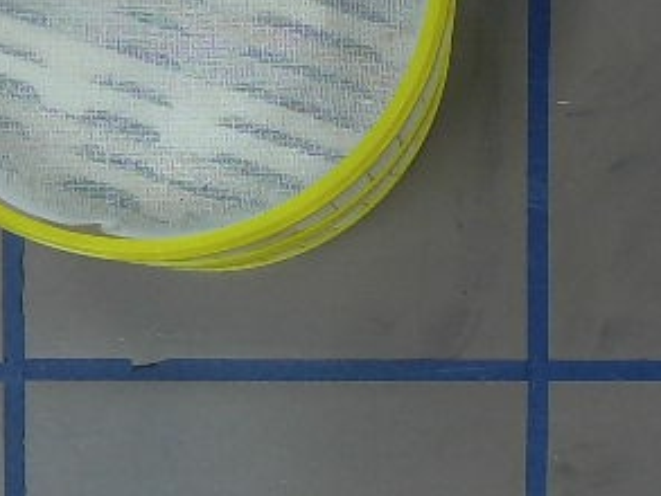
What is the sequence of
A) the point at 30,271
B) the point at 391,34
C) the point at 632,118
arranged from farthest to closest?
the point at 30,271 > the point at 632,118 > the point at 391,34

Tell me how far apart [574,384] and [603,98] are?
13.4 centimetres

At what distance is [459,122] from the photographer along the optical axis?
1.595ft

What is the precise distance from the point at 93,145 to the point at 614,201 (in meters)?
0.229

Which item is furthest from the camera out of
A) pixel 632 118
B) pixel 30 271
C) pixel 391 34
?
pixel 30 271

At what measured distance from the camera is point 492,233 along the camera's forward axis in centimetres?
48.2

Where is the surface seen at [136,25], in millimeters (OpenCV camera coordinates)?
(-72, -83, 415)

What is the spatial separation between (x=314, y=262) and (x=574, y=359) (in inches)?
5.09

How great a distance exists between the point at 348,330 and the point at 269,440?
0.064 meters

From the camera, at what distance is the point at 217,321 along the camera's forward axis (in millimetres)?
497

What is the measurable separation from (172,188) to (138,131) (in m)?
0.025

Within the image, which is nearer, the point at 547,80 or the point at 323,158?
the point at 323,158

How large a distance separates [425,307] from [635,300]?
0.322 ft

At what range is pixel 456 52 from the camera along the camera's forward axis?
1.599 feet

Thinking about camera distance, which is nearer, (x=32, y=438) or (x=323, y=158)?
(x=323, y=158)

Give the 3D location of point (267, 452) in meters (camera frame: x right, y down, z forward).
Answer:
(-0.029, 0.096, 0.491)

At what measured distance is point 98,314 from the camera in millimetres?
503

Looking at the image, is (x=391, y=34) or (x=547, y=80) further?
(x=547, y=80)

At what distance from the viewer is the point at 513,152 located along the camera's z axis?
48.3 cm

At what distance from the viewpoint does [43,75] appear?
1.361ft

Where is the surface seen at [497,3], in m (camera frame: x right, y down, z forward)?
(0.077, -0.113, 0.486)

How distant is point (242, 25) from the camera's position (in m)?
0.411

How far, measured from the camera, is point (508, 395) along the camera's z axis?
1.570 feet
